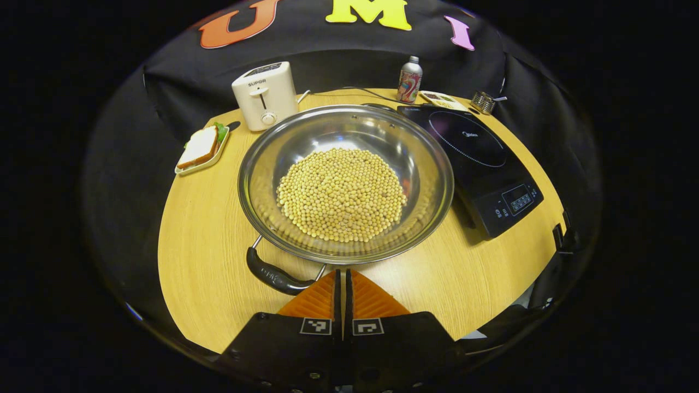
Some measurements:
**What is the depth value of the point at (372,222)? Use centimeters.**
Looks like 22.0 cm.

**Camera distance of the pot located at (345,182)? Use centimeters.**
The depth is 25.4 cm.

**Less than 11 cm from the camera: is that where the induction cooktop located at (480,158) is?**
No

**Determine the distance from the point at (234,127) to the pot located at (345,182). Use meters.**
approx 0.387 m

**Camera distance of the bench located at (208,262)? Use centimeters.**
18.4 cm from the camera.

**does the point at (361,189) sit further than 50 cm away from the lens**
No

